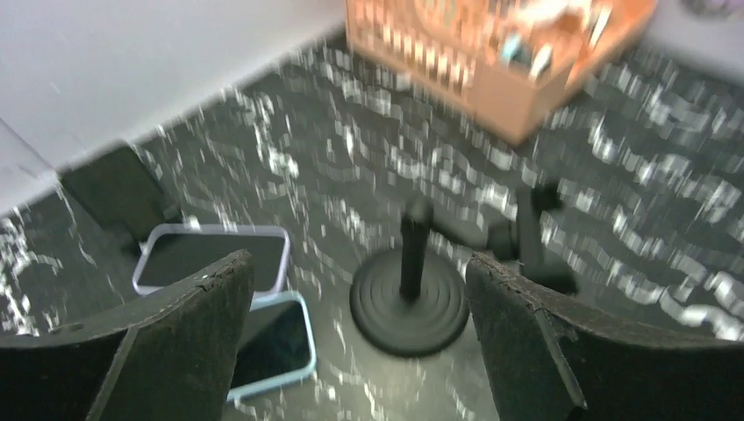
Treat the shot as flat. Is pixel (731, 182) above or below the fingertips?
Above.
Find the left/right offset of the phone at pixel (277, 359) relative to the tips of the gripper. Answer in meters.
Left 0.074 m.
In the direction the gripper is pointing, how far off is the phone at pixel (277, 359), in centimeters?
Approximately 3.2 cm.
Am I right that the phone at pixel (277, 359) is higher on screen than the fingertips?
No.
